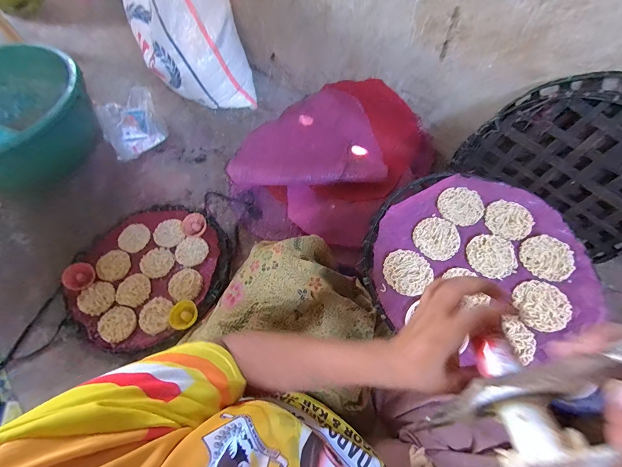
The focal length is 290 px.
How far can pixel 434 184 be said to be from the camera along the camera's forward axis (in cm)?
54.6

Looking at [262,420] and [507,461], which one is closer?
[507,461]

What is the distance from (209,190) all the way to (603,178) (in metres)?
0.864

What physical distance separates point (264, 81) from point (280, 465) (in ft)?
3.465

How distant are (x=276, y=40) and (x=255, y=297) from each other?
0.800 m

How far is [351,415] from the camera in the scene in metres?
0.523

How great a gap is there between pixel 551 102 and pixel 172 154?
2.996 ft

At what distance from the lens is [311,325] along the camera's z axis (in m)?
0.468

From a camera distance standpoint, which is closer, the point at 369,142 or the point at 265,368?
the point at 265,368

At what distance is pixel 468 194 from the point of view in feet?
1.743

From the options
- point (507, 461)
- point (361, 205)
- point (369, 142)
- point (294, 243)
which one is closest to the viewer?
point (507, 461)

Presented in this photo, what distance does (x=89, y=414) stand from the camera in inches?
7.29

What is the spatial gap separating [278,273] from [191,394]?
24.2cm

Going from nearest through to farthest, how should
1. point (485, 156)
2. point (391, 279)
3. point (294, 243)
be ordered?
point (391, 279) < point (294, 243) < point (485, 156)

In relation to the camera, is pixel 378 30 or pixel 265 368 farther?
pixel 378 30

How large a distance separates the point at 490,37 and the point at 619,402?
625mm

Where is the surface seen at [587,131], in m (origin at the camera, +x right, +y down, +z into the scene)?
(0.483, -0.178, 0.512)

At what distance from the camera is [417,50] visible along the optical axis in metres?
0.643

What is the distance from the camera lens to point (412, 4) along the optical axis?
0.584 m

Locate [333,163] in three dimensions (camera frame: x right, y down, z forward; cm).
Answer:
(6.1, -19.0, 79.8)

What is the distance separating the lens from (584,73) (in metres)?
0.495

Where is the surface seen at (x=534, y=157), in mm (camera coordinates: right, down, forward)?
(438, -149, 573)

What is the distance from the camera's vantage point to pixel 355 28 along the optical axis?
0.692 m
